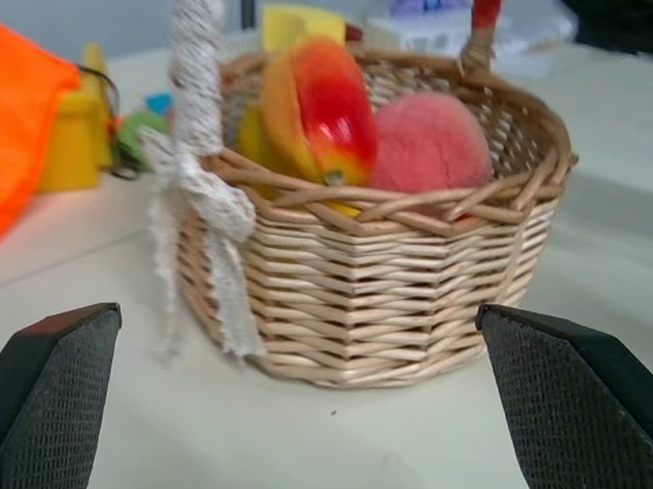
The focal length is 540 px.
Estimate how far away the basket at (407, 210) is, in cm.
22.4
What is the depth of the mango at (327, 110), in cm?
23.4
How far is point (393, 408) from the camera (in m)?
0.247
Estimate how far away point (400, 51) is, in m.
0.327
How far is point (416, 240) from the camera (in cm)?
20.1
